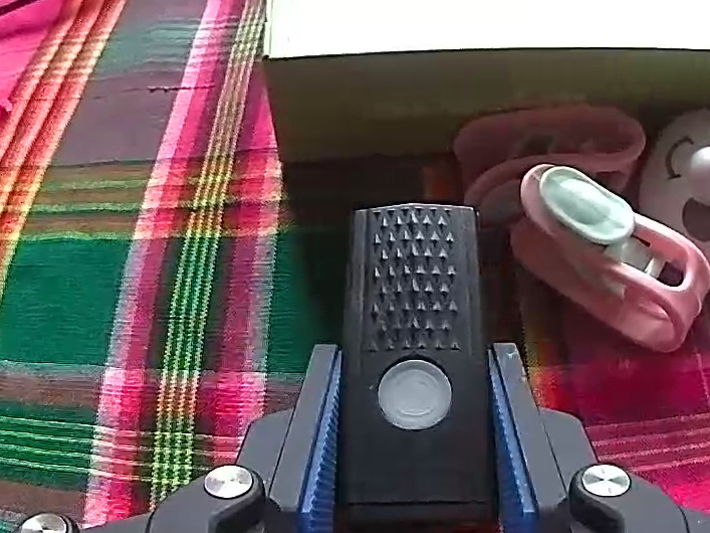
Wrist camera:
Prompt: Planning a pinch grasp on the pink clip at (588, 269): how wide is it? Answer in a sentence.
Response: I'd say 2.4cm.

